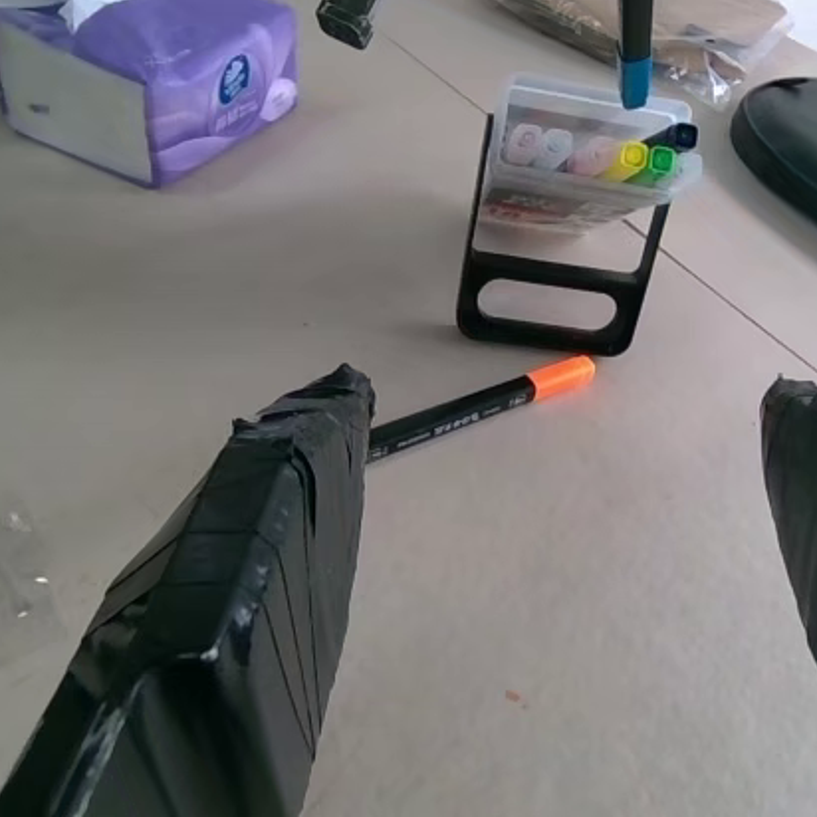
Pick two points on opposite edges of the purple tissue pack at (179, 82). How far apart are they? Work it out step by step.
Physical span ≈ 13.2 cm
Edge pixels: (3, 108), (293, 66)
Span in the image = √((293 - 3)² + (108 - 66)²) = 293 px
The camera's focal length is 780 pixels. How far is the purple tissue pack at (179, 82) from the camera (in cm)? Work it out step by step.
Distance from the camera = focal length · physical span / span in the image = 780 · 13.2 / 293 = 35.1 cm
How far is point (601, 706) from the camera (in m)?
0.209
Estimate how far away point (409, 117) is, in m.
0.419
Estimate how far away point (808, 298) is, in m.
0.370
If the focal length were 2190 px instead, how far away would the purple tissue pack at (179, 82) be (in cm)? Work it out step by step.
Distance from the camera = focal length · physical span / span in the image = 2190 · 13.2 / 293 = 98.7 cm
